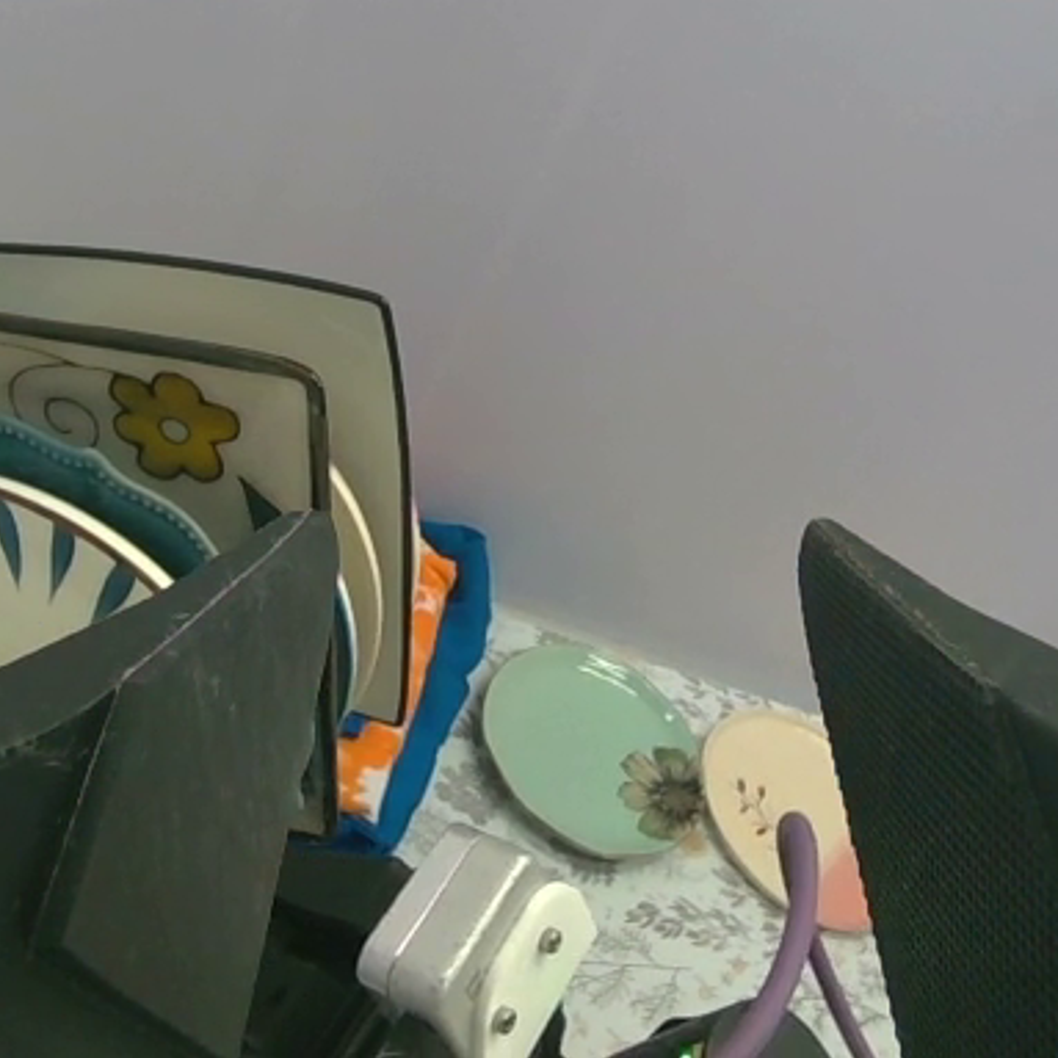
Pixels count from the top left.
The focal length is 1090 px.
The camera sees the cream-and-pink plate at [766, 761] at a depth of 96.7 centimeters.
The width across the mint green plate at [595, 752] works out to 19.4 centimeters.
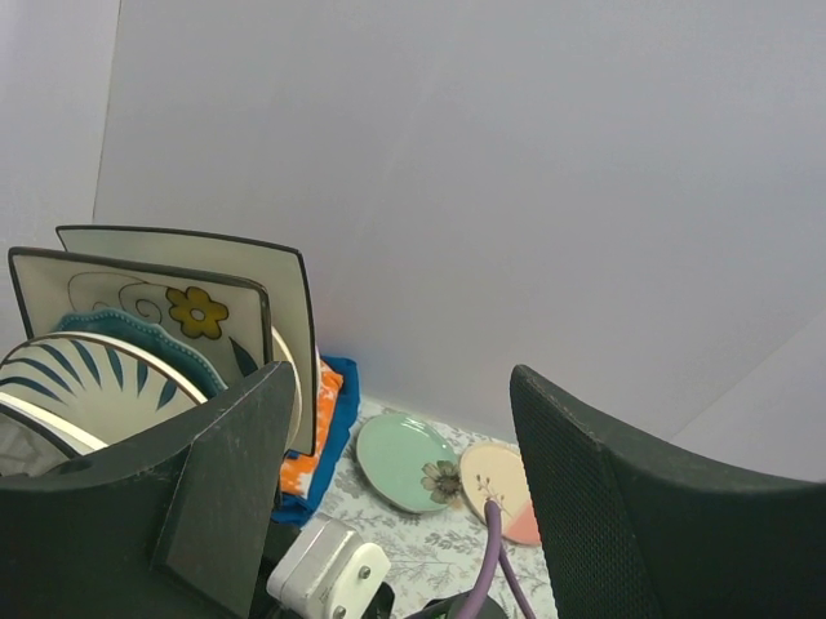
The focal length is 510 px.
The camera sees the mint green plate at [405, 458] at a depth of 88.2 centimeters.
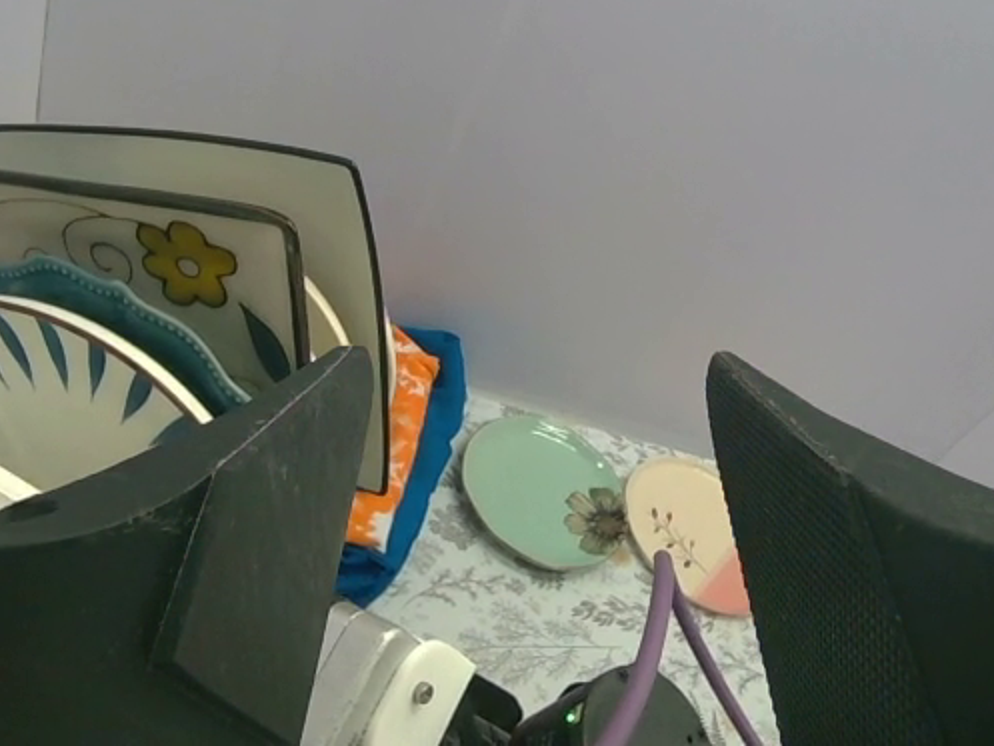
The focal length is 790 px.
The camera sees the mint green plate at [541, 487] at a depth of 87.1 centimeters.
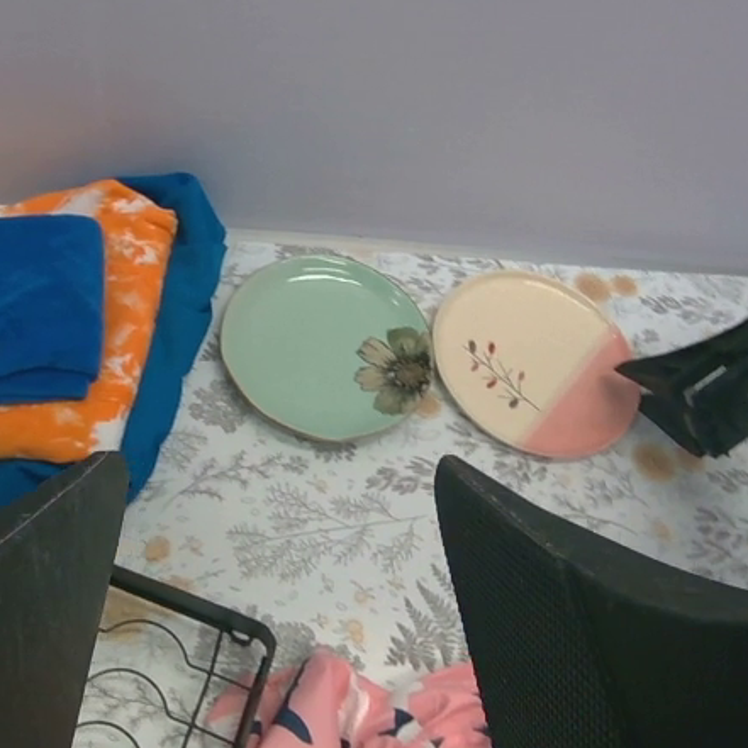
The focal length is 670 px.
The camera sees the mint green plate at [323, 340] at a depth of 62.5 centimeters.
